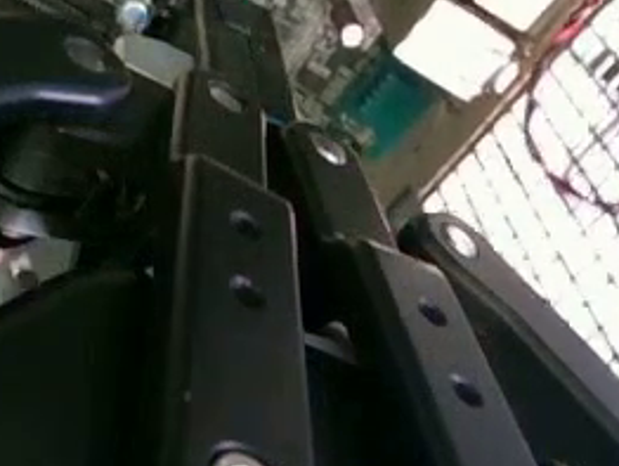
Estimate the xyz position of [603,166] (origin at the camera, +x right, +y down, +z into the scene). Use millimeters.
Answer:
(54, -13, 187)

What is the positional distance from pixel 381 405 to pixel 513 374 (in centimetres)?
2.6

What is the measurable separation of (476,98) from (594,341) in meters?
0.075

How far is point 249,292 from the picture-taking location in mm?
88

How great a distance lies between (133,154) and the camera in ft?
0.371

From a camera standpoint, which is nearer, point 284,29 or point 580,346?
point 580,346

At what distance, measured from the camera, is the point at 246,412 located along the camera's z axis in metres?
0.074

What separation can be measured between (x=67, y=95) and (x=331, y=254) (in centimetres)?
3.5

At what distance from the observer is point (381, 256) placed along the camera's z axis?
0.344 feet

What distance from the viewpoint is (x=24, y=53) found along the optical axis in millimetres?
104

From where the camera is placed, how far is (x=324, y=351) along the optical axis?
9.8 centimetres

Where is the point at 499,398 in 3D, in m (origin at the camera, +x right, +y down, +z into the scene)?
(0.017, 0.015, 0.094)

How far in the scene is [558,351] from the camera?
0.114 m

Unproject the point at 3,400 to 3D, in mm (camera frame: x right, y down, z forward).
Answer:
(-23, 13, 71)

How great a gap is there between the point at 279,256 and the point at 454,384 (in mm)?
20

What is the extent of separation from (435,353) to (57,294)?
1.41 inches

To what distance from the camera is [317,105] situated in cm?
25.3

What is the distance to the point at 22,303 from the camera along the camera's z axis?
0.268 feet

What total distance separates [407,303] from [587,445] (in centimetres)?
2.5
